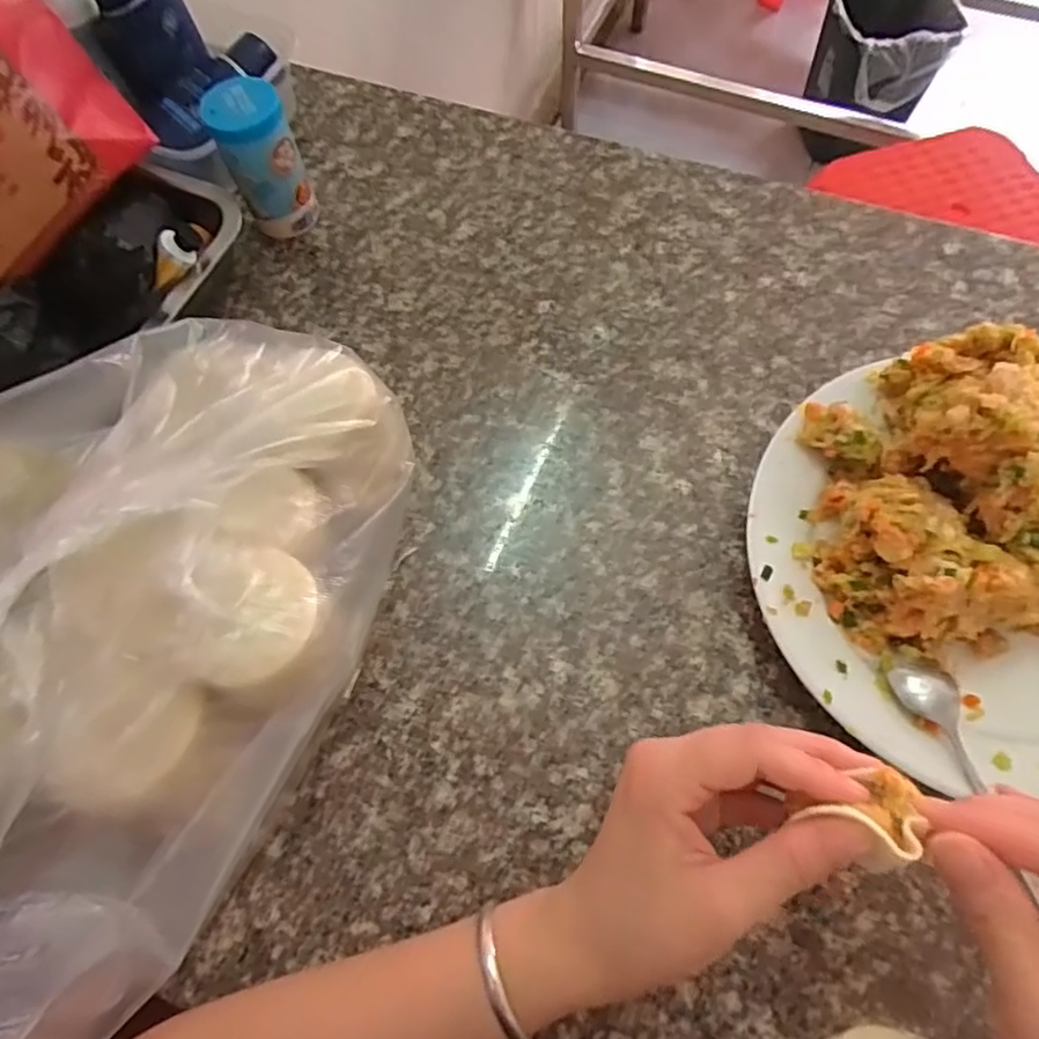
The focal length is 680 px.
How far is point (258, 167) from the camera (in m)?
0.44
